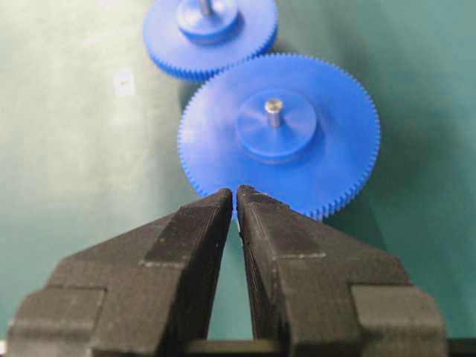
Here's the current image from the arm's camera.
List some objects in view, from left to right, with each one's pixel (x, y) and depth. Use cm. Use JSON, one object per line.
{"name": "blue plastic gear", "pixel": [185, 43], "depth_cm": 41.6}
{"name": "metal shaft", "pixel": [274, 107], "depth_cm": 33.6}
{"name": "blue plastic gear", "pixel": [299, 130], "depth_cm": 34.8}

